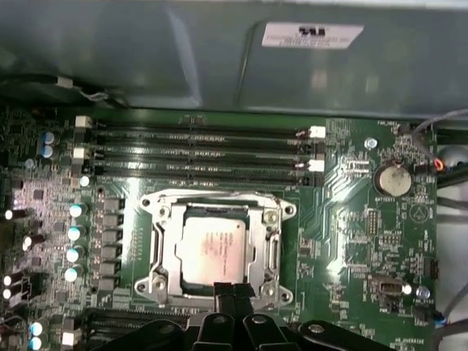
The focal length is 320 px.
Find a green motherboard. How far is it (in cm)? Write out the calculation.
Location: (342, 188)
Edges: (16, 227), (435, 238)
Span in pixels = sqrt((435 - 16)^2 + (238 - 227)^2) = 419 px
Actual span ≈ 27.8 cm
Distance from the camera = focal length * actual span / span in pixels = 320 * 27.8 / 419 = 21.2 cm
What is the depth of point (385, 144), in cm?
21.1
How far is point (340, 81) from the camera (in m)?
0.148
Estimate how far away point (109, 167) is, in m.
0.214
